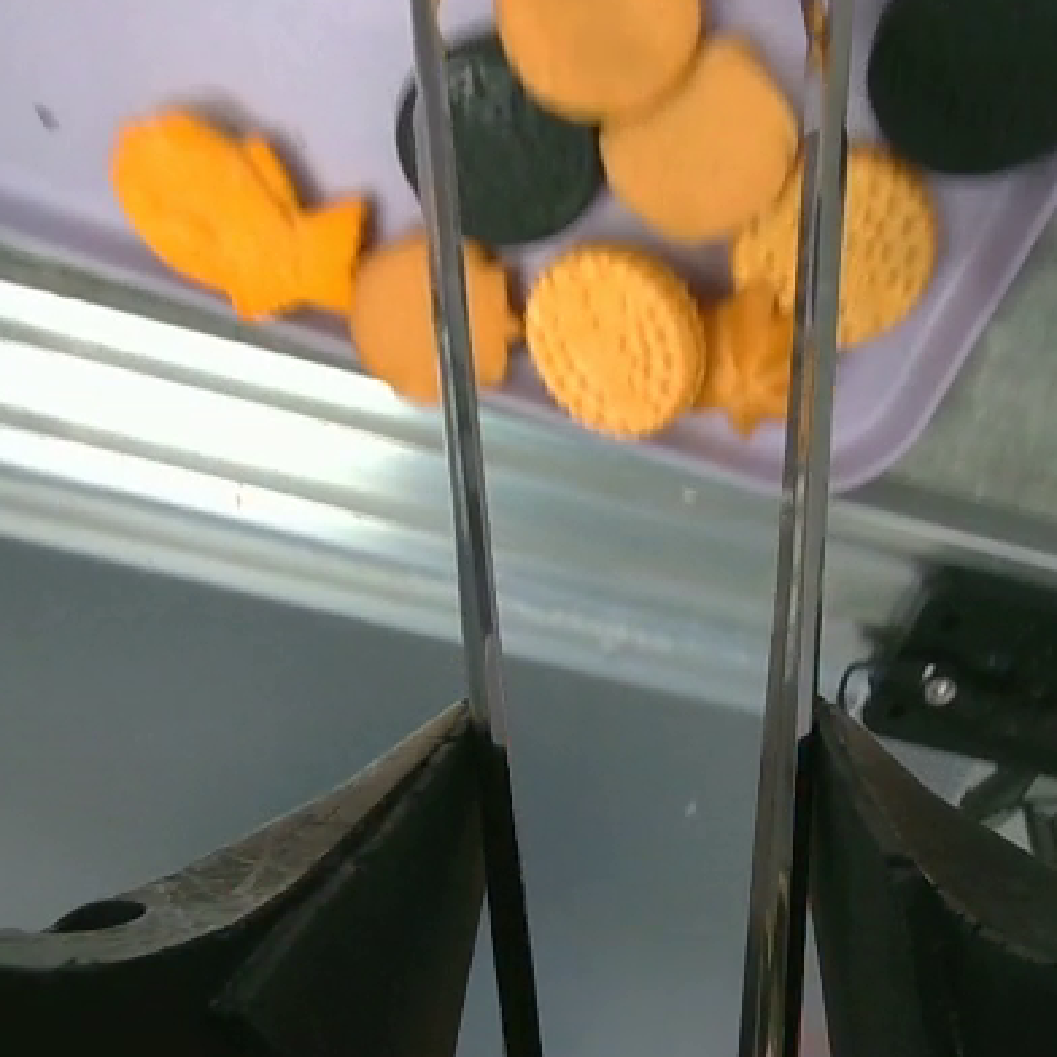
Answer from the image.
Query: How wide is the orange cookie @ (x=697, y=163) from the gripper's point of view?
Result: 40 mm
